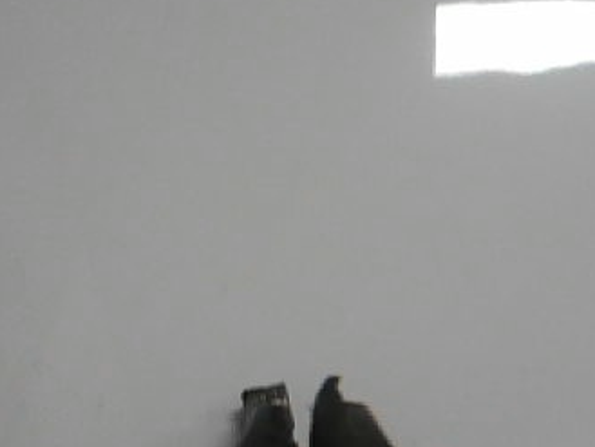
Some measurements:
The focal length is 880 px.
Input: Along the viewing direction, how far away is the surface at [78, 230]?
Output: 42.9 cm
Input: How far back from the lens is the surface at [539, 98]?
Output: 44.2 cm
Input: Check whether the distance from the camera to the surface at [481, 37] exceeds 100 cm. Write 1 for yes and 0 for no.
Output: 0
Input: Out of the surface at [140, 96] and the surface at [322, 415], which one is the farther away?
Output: The surface at [140, 96]
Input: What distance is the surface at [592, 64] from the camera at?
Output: 44.6 cm
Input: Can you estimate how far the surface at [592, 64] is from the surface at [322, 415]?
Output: 37.4 cm
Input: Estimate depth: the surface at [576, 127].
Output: 43.7 cm
